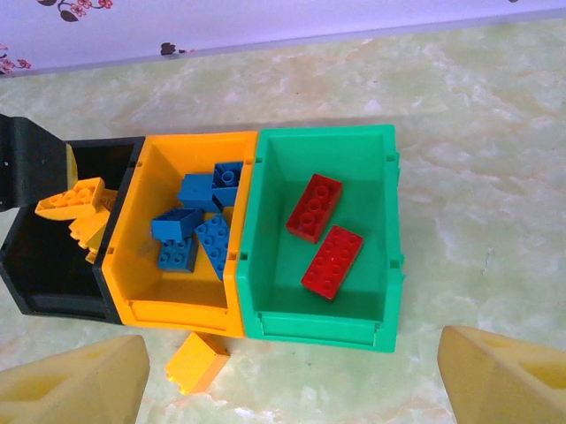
### Putting the orange lego at (x=199, y=359) and the red lego at (x=311, y=214) in a lunchbox without changing their sideways order in the image, on which side does the red lego at (x=311, y=214) end up: left or right?
A) right
B) left
A)

### If I put my fingers on the right side of the red lego at (x=311, y=214), from the camera's view, are they between the red lego at (x=311, y=214) and the orange lego at (x=199, y=359)?
A) no
B) yes
A)

